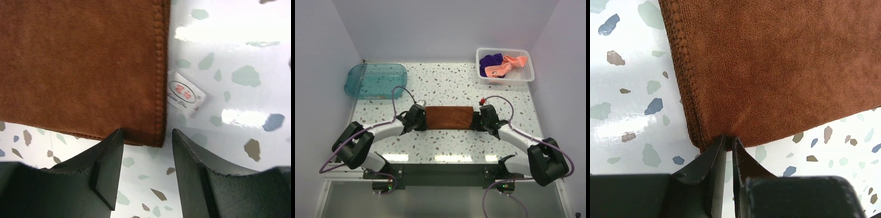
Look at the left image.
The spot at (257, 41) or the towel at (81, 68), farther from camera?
The towel at (81, 68).

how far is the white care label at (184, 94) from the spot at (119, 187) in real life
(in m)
0.120 meters.

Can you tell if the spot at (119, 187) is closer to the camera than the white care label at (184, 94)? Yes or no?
No.

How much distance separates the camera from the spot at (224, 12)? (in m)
0.122 meters.

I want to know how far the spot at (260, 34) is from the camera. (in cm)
12.0 centimeters.

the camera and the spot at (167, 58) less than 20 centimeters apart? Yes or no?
Yes.

